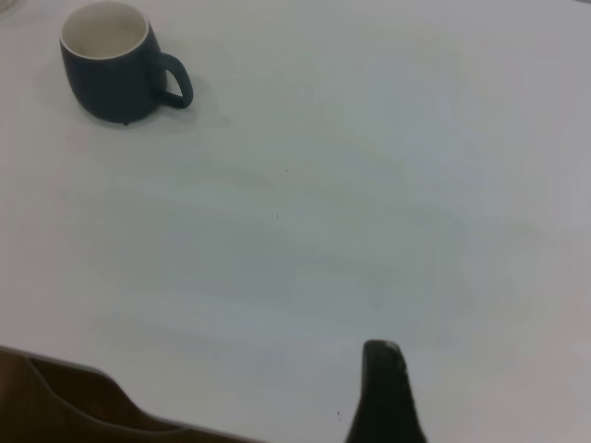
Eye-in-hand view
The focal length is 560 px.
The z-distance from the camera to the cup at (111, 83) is 20.5 inches.
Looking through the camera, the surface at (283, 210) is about 21.0 inches away.
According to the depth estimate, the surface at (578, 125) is 23.3 inches from the camera.
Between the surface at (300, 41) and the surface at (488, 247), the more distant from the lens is the surface at (300, 41).
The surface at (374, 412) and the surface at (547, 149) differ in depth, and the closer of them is the surface at (374, 412).
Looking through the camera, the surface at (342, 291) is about 19.5 inches away.
